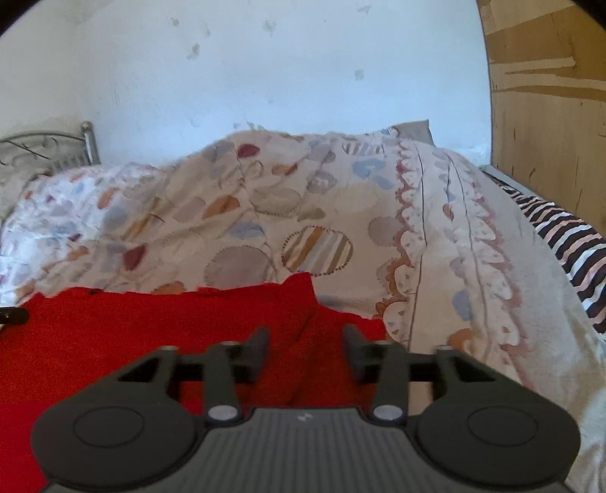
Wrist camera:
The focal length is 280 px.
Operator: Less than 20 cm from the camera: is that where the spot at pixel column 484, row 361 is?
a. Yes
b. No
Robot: a. Yes
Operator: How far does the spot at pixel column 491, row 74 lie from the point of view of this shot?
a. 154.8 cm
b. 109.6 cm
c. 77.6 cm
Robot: c. 77.6 cm
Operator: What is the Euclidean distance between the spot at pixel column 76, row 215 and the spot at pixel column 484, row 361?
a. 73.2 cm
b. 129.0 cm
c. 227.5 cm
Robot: a. 73.2 cm
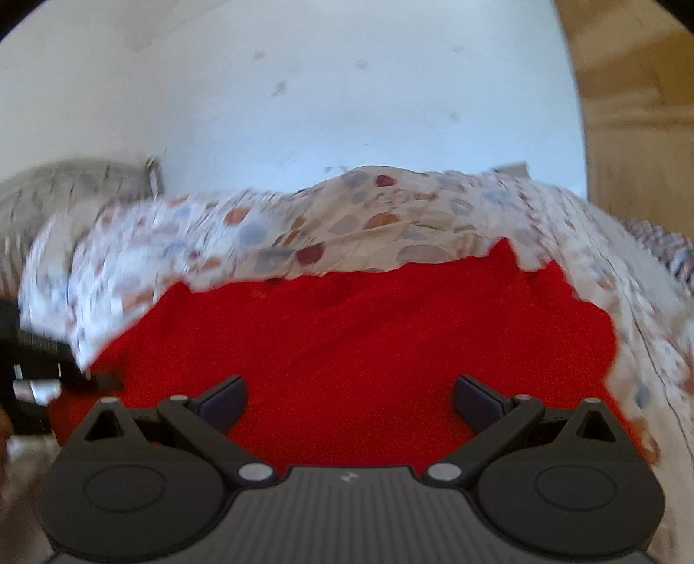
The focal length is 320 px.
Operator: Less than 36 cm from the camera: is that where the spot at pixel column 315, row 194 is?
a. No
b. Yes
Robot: a. No
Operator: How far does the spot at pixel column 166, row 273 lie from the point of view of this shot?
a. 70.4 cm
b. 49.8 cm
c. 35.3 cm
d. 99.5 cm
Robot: b. 49.8 cm
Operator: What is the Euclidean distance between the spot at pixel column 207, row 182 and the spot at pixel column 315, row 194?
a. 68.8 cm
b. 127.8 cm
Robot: b. 127.8 cm
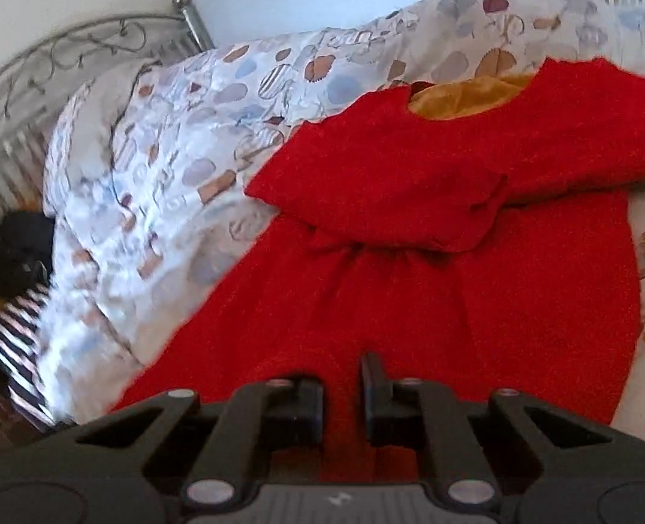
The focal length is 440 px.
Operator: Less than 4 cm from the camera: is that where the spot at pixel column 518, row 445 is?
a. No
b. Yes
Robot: a. No
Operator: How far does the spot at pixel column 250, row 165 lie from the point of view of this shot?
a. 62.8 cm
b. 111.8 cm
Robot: a. 62.8 cm
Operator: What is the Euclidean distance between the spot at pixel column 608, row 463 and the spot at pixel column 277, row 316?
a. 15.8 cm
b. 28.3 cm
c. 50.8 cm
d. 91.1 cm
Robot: b. 28.3 cm
